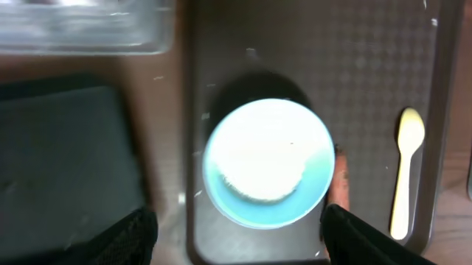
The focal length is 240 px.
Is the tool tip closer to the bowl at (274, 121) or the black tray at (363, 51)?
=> The bowl
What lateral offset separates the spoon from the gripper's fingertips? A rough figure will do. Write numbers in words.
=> Two hundred four millimetres to the right
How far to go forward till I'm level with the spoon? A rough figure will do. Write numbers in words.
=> One hundred eighty-two millimetres
